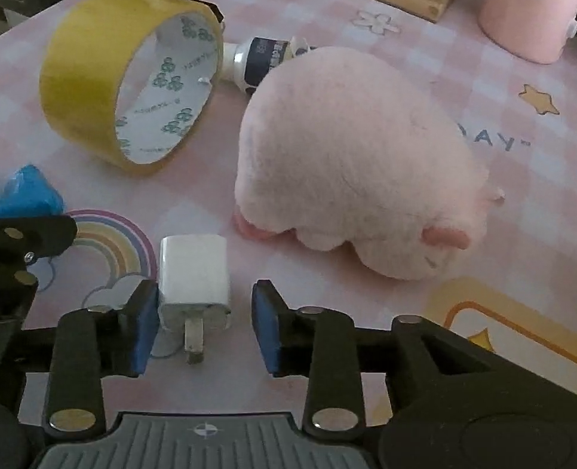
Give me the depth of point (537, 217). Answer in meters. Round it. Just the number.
0.22
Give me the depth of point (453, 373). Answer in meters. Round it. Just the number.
0.08
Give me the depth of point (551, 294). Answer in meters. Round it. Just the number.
0.20
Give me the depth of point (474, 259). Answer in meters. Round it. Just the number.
0.20
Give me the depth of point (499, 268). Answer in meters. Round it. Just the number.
0.20
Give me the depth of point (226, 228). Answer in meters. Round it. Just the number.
0.20
